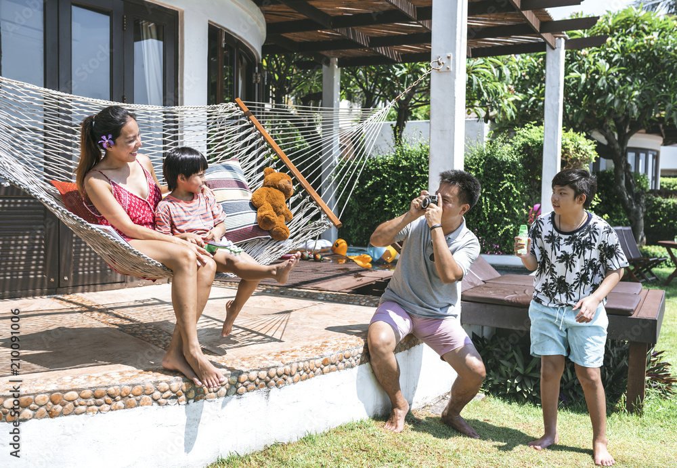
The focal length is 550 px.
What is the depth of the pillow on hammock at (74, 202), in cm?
256.1
